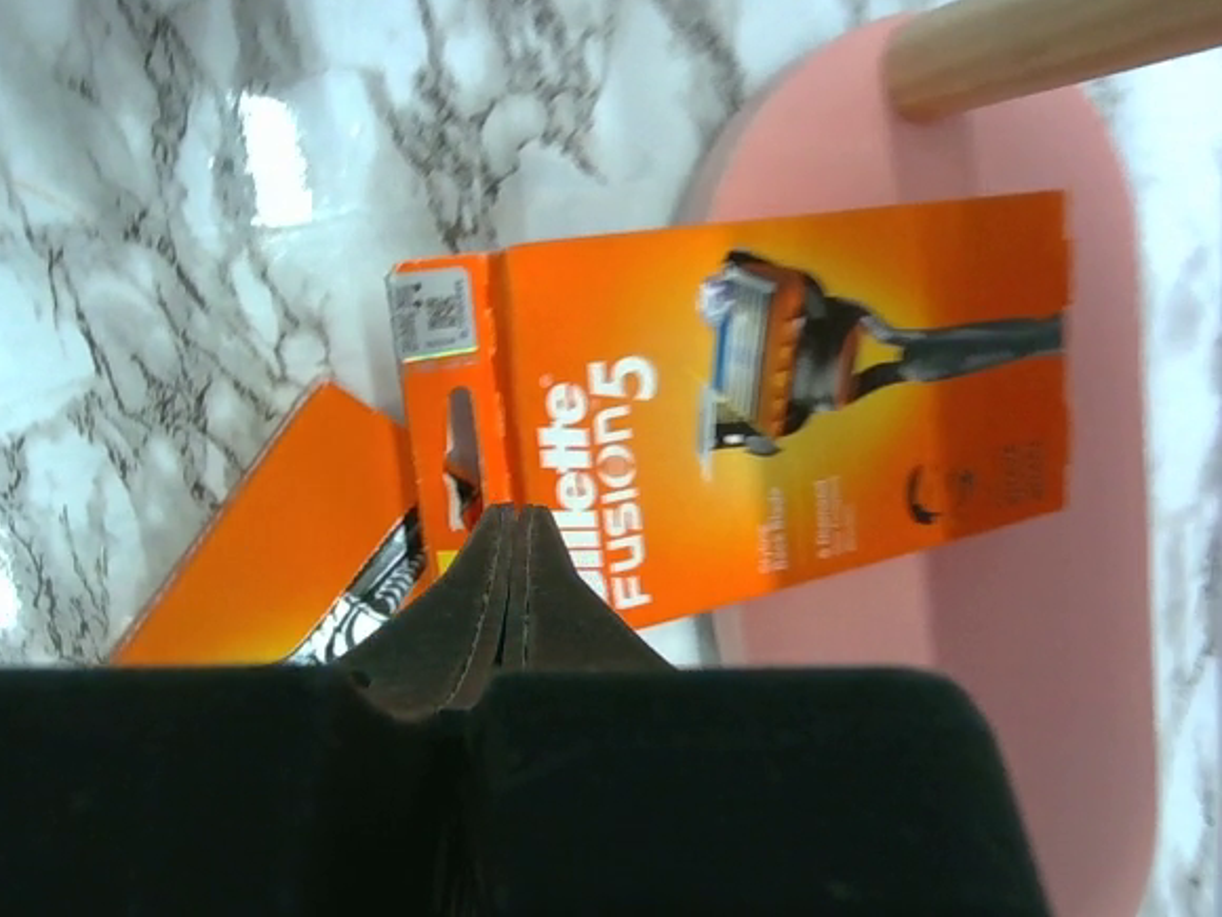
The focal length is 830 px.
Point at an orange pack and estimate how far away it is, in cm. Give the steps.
Location: (746, 410)
Opposite edges: (723, 226), (765, 591)
Apparent size = sqrt((765 - 723)^2 + (591 - 226)^2) = 367 px
Physical size: about 9.6 cm
Depth = focal length * physical size / apparent size = 830 * 9.6 / 367 = 21.7 cm
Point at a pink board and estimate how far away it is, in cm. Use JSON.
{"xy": [1027, 612], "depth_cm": 29.4}
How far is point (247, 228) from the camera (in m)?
0.22
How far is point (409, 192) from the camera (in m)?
0.23
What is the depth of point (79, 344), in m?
0.21
